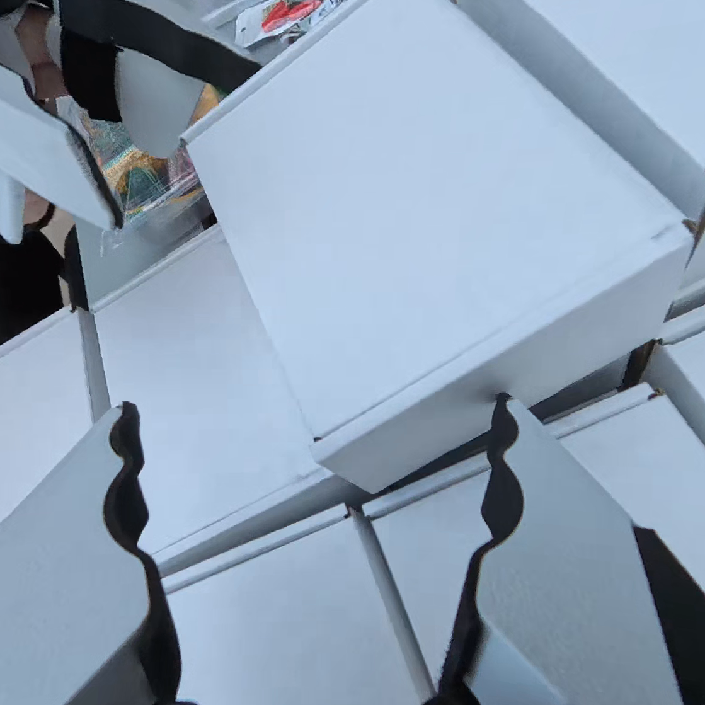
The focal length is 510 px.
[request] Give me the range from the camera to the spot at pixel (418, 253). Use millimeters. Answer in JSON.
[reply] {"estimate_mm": 156}
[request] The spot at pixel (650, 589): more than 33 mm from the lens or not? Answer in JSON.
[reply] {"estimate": true}
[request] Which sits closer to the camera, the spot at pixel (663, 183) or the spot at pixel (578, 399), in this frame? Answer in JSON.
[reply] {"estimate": "spot at pixel (663, 183)"}
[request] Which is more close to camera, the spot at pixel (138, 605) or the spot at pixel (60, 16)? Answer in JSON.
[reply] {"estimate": "spot at pixel (138, 605)"}
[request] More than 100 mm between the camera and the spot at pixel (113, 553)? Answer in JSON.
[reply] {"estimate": false}
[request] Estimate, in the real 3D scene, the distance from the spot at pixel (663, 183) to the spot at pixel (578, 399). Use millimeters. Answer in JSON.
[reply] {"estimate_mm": 75}
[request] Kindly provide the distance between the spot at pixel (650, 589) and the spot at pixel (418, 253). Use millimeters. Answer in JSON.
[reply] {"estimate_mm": 107}
